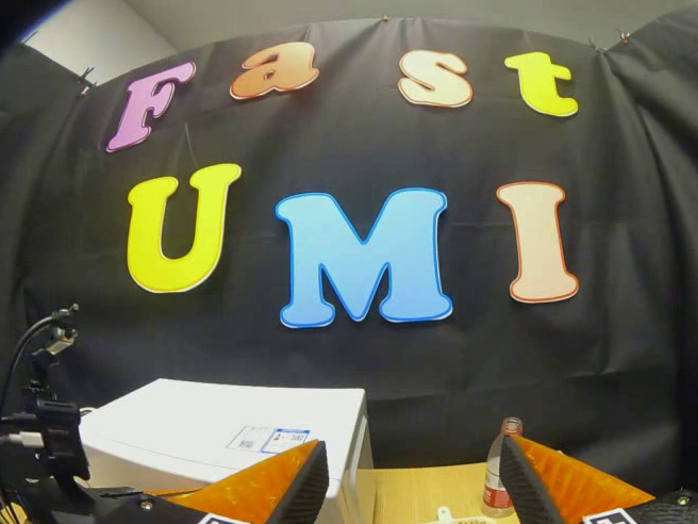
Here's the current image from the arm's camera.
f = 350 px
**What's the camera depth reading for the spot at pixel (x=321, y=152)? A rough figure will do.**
27 in

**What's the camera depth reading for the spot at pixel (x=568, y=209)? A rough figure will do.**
25 in

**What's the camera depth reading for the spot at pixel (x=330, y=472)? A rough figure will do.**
10 in

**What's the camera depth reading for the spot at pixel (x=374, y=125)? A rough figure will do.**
27 in

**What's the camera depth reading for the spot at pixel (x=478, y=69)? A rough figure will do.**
27 in

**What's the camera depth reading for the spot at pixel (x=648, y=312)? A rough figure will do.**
21 in

